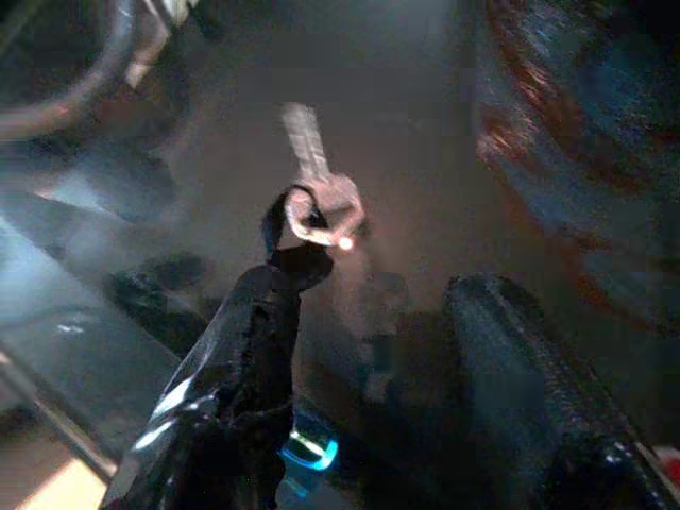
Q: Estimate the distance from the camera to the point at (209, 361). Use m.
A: about 0.065 m
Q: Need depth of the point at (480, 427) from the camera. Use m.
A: about 0.079 m
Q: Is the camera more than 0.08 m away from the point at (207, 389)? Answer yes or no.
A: no
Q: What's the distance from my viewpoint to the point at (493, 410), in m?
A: about 0.076 m
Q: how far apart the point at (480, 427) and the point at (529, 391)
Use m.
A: about 0.016 m
